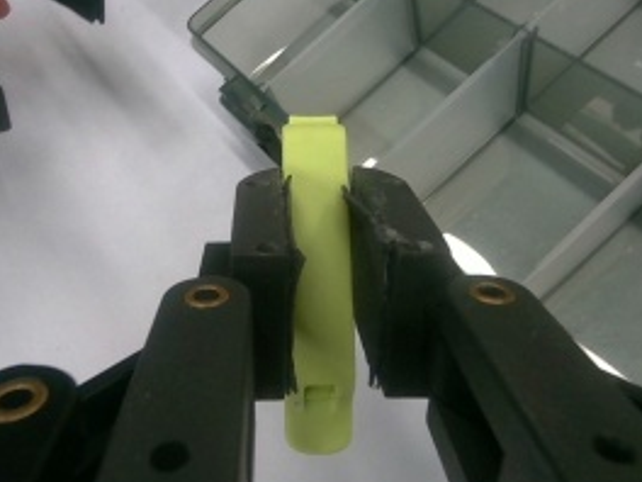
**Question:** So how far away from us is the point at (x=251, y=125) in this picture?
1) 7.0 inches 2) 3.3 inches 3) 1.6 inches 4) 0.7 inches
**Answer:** 1

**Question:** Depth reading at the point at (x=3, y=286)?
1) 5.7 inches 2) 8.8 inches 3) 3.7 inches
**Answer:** 2

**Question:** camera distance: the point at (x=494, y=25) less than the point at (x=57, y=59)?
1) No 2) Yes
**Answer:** 2

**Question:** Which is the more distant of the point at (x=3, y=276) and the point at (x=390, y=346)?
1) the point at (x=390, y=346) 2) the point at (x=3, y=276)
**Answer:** 2

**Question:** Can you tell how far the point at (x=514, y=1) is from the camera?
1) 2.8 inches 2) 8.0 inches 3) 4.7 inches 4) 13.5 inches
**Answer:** 2

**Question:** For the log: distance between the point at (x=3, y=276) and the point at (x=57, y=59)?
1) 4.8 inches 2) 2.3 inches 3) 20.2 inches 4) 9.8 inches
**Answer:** 1

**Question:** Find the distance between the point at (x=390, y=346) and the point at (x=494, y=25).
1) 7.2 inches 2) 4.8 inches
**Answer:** 2

